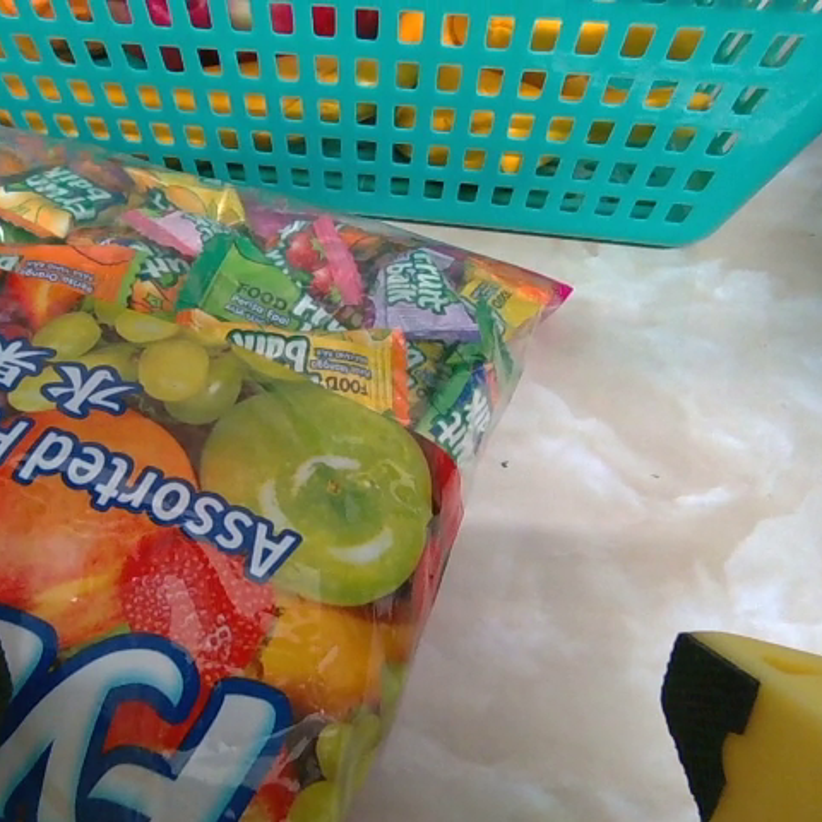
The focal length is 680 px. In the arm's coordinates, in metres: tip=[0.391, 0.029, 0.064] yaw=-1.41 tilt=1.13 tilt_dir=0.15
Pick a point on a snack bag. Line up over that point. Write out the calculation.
Snack bag: pixel (137, 430)
Spot straight below the gripper: (334, 677)
Error right in the picture: about -0.033 m
Error up in the picture: about 0.039 m
Picture right, in the arm's axes = (cos(yaw), sin(yaw)) = (cos(-1.41), sin(-1.41)) = (0.160, -0.987)
Picture up, in the arm's axes = (-sin(yaw), cos(yaw)) = (0.987, 0.160)
Move = error right * picture right + error up * picture up = -0.033 * (0.160, -0.987) + 0.039 * (0.987, 0.160) = (0.033, 0.039) m
New position = tip + move = (0.391, 0.029) + (0.033, 0.039) = (0.424, 0.068) m
Length of the move = sqrt(0.033^2 + 0.039^2) = 0.051 m
Lined up already (within 0.02 m)? 0.051 >= 0.02, so no
